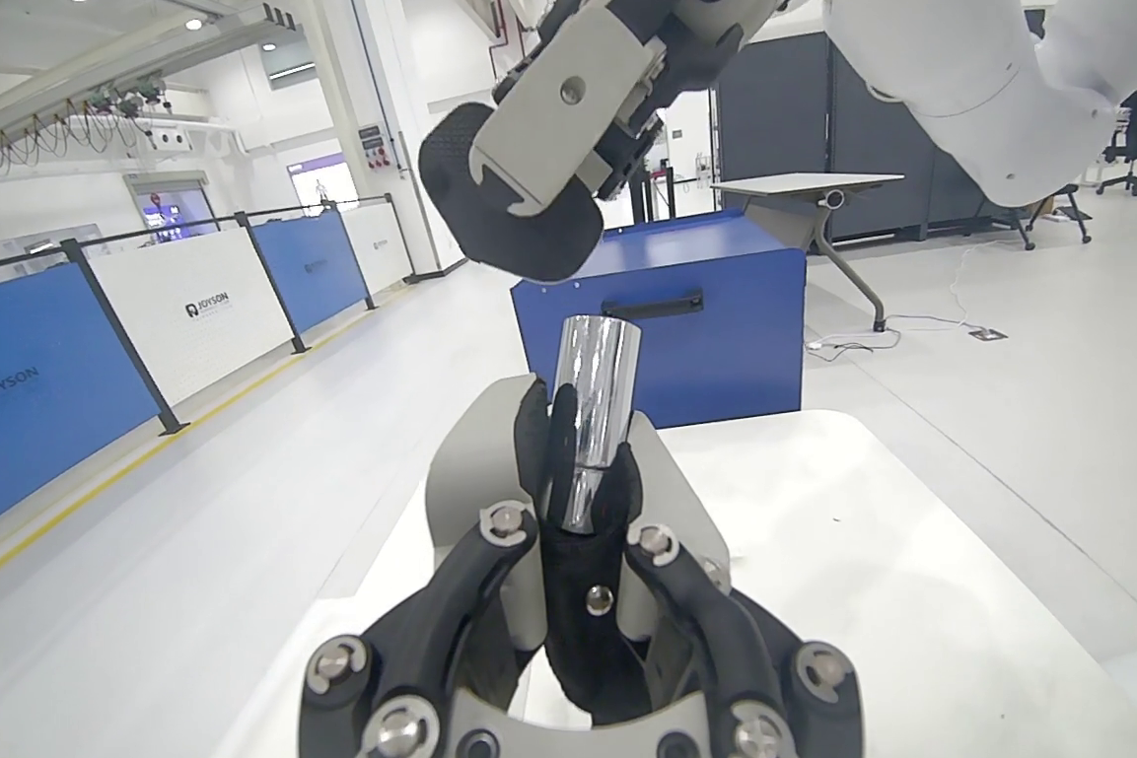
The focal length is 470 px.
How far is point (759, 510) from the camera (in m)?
0.496
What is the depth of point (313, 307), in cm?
433.7
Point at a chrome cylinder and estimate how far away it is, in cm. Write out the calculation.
Location: (597, 361)
Opposite edges: (576, 532), (603, 316)
Size in pixels = √((603 - 576)² + (532 - 316)²) = 218 px
Physical size ≈ 5.5 cm
Distance = focal length · physical size / size in pixels = 470 · 5.5 / 218 = 11.9 cm
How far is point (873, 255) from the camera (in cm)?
369.1
